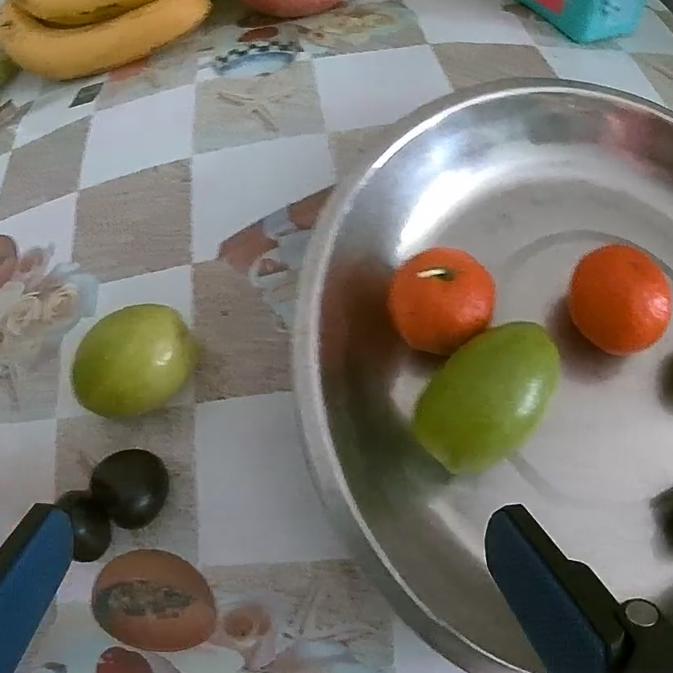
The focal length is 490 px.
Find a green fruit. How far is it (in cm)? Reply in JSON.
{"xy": [134, 360], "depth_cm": 16.0}
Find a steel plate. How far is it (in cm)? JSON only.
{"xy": [439, 122], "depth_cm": 16.3}
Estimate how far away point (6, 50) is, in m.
0.261
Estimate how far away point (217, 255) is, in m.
0.201
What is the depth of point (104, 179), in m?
0.231
